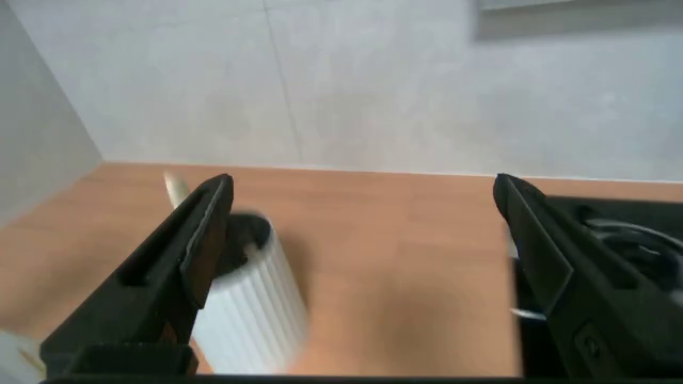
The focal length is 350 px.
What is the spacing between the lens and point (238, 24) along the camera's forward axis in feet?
2.517

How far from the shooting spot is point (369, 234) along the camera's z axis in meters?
0.724

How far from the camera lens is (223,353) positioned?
0.421 metres

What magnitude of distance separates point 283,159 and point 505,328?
653 millimetres

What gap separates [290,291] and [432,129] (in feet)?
1.533

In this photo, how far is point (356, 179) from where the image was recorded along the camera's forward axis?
87.8 centimetres

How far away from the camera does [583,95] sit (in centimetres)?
62.3

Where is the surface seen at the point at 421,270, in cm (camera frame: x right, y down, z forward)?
(14.7, 13.8, 61.9)

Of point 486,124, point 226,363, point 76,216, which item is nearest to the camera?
point 226,363

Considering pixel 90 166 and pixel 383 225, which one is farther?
pixel 90 166

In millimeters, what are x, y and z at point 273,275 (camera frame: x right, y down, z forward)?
(-83, 107, 449)

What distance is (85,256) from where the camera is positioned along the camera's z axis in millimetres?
823

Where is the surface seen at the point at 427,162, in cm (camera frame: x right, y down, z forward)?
(20.5, -6.9, 80.3)

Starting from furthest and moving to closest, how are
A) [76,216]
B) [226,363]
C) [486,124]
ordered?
[76,216]
[486,124]
[226,363]

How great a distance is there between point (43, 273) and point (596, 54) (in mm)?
1209

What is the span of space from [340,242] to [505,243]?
0.309 meters

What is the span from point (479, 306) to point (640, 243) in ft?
0.999

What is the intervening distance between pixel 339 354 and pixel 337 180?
18.08 inches

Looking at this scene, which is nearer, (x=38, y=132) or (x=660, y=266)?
(x=660, y=266)

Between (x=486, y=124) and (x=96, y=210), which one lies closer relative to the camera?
(x=486, y=124)

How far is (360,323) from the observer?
0.550 m

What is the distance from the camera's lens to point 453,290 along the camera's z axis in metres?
0.574

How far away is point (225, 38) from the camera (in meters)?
0.797
